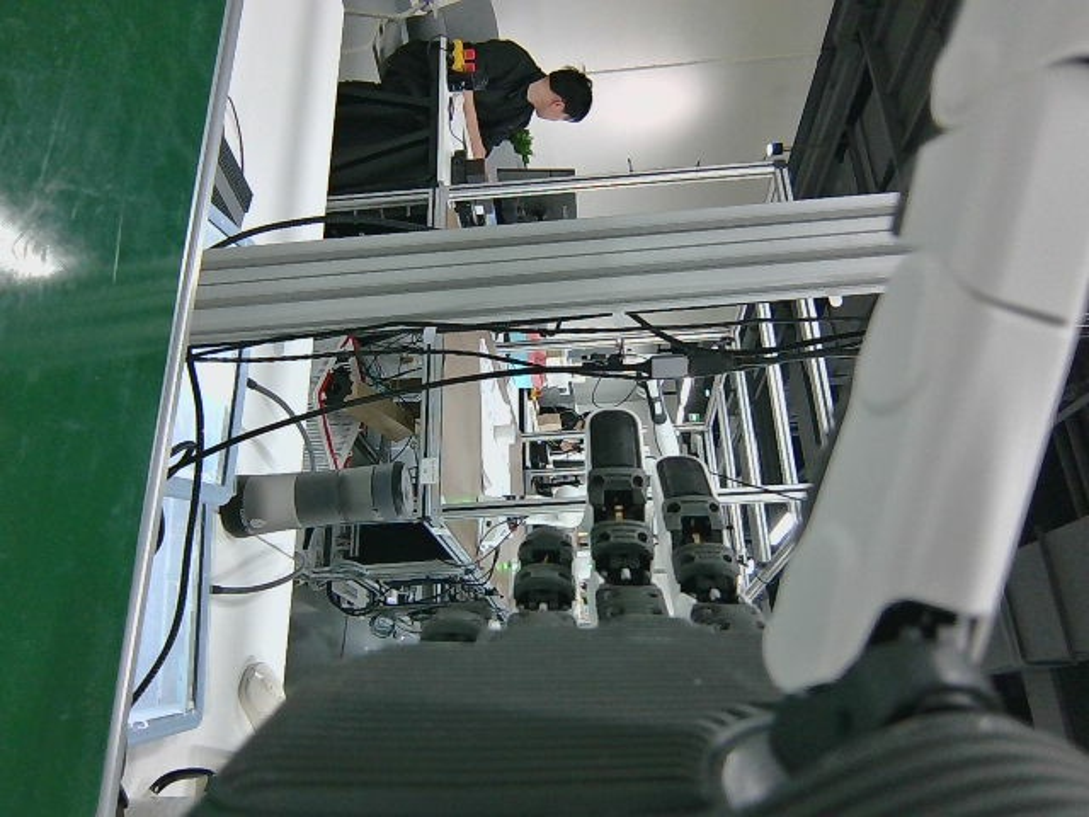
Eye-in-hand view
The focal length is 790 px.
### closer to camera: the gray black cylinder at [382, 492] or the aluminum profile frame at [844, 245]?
aluminum profile frame

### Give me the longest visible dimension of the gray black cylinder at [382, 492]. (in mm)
223

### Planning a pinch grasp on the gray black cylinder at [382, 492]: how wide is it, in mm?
64

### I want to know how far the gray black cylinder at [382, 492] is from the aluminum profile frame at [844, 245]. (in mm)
626

